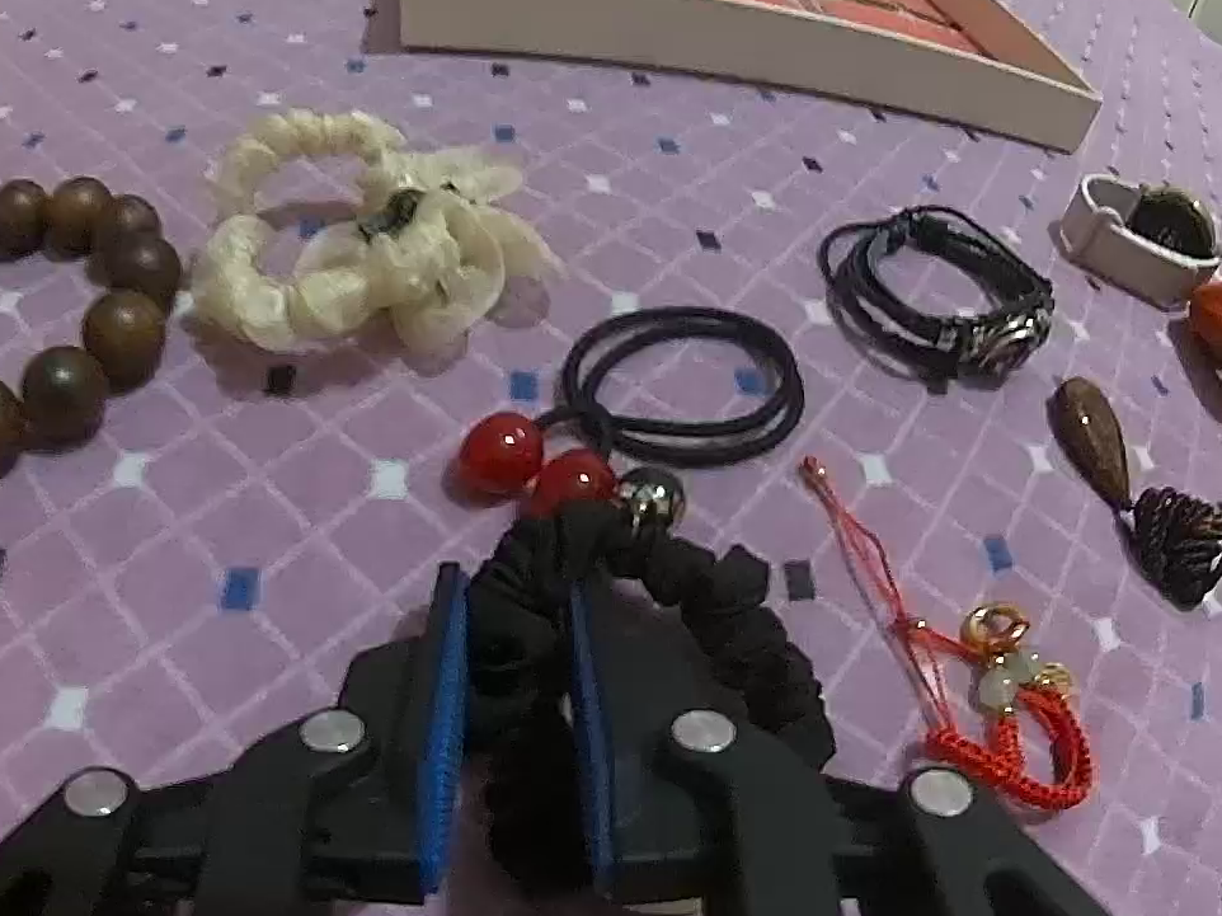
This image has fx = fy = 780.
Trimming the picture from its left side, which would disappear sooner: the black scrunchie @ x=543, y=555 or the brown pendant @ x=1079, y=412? the black scrunchie
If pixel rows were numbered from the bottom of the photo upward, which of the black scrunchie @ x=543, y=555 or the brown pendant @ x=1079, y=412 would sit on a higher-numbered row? the brown pendant
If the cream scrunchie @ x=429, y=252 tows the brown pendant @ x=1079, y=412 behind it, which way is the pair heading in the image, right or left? left
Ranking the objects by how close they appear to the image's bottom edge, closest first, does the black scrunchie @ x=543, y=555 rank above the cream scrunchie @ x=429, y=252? yes
